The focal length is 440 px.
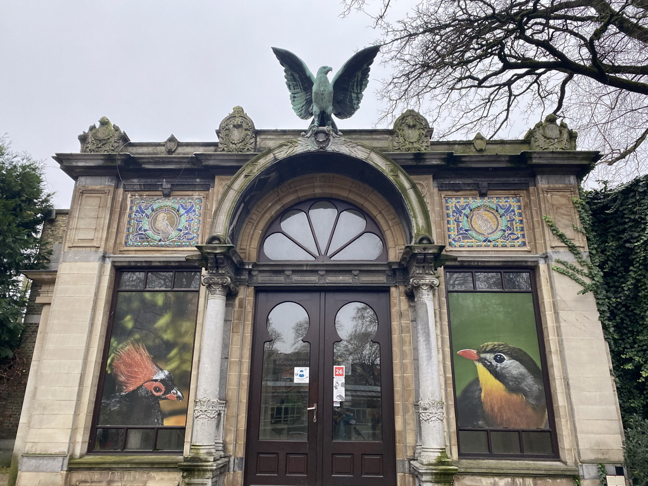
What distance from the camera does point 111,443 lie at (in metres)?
7.37

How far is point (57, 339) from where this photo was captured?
748cm

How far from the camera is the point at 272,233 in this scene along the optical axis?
845 cm

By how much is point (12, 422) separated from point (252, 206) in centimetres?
782

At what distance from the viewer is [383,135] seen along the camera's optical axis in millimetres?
8516

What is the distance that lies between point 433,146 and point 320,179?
7.54 ft

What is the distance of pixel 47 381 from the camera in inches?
287

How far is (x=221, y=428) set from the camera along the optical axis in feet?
23.1

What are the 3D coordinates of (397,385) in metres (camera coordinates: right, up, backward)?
(1.24, -2.38, -7.38)

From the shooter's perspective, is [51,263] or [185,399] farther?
[51,263]

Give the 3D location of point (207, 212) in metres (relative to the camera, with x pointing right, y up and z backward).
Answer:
(-2.20, 0.58, -8.27)

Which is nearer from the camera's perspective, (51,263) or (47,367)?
(47,367)

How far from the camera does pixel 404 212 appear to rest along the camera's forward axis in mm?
7656

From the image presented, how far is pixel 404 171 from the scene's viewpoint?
7477mm

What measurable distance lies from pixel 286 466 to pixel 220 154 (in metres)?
5.55

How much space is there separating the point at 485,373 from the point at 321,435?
2942mm

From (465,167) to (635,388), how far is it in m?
4.60

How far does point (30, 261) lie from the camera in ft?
35.9

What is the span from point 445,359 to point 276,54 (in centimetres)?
633

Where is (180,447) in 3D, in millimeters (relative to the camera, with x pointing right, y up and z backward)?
(-2380, -3399, -7297)
